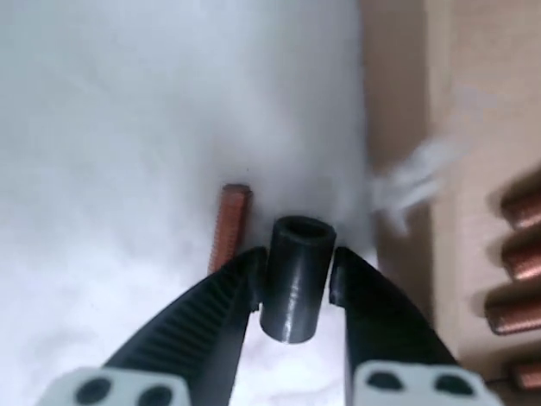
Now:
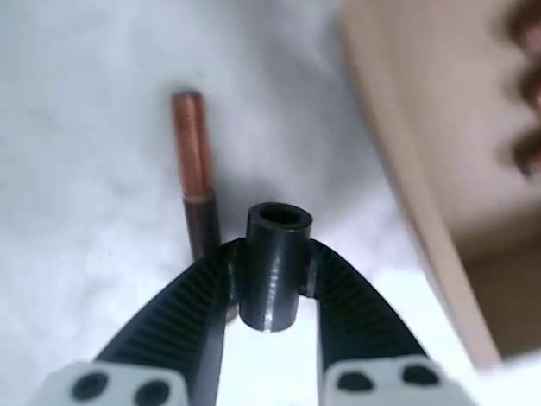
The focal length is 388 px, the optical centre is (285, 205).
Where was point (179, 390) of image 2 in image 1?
on the gripper
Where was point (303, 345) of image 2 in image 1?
out of view
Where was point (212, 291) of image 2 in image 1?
on the gripper
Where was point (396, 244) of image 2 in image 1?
hidden
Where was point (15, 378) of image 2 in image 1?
out of view
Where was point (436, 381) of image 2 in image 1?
on the gripper
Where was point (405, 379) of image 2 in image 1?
on the gripper
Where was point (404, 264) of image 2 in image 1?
hidden
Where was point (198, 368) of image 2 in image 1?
on the gripper
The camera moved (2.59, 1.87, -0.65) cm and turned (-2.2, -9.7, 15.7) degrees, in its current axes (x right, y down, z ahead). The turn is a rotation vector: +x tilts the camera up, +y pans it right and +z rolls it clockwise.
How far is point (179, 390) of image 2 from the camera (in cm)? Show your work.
Match in image 1: it moves with the camera, so can't triangulate
Depth by eye ≈ 7.3 cm
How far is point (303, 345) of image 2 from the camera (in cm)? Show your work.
Match in image 1: out of view, so can't triangulate
Depth by eye ≈ 15.0 cm
